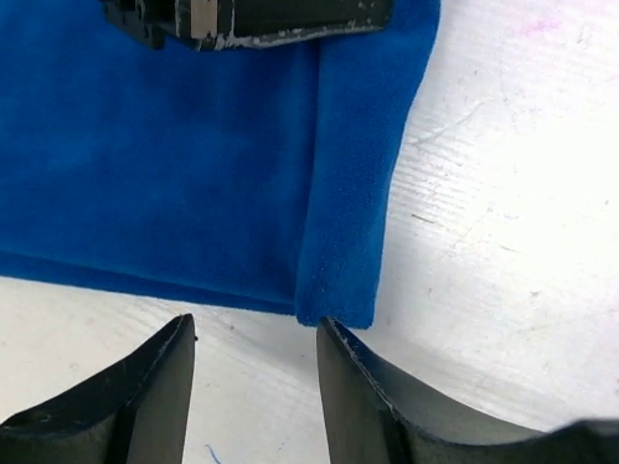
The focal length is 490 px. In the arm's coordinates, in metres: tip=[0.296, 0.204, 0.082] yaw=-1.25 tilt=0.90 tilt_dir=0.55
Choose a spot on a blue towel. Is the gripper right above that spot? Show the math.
Blue towel: at (35, 147)
Spot straight below the gripper: (292, 312)
Gap right in the picture ≈ -0.115 m
Gap up in the picture ≈ 0.073 m
Picture right, in the arm's axes = (cos(yaw), sin(yaw)) = (cos(-1.25), sin(-1.25)) = (0.315, -0.949)
Picture up, in the arm's axes = (-sin(yaw), cos(yaw)) = (0.949, 0.315)
Move = gap right * picture right + gap up * picture up = -0.115 * (0.315, -0.949) + 0.073 * (0.949, 0.315) = (0.033, 0.132) m
Goal = tip + move = (0.296, 0.204) + (0.033, 0.132) = (0.329, 0.336) m
Length of the move = sqrt(0.033^2 + 0.132^2) = 0.136 m
Lined up (within 0.02 m)? 0.136 >= 0.02, so no
